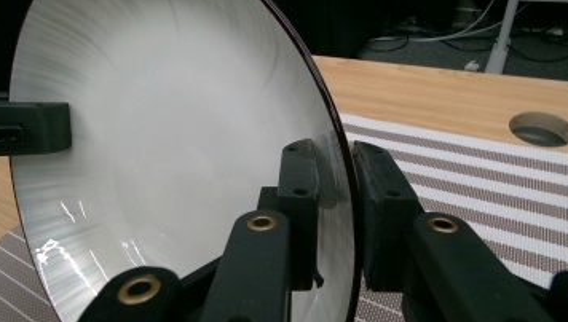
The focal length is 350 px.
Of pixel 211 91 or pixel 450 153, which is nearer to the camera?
pixel 211 91

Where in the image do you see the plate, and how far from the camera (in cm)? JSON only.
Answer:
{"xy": [173, 142], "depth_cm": 16.5}

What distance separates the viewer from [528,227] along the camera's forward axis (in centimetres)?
22.1

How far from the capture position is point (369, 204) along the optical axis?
78mm

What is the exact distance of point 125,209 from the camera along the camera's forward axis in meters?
0.18

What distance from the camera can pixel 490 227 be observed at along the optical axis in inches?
8.93

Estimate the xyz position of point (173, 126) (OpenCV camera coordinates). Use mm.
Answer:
(-51, -16, 163)

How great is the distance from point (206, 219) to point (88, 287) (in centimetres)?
7.2

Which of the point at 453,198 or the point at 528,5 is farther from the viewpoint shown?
the point at 528,5

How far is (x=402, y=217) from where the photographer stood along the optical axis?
73mm

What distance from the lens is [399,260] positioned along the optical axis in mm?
76

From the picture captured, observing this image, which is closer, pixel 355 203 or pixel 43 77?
pixel 355 203

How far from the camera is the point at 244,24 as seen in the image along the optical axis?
114 mm

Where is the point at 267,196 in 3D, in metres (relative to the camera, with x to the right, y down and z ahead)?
(-0.004, 0.009, 0.088)

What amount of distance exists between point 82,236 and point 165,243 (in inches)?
1.80

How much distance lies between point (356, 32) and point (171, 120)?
5.265ft

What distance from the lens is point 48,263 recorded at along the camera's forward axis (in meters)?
0.18

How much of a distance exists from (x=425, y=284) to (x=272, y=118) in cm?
7.7
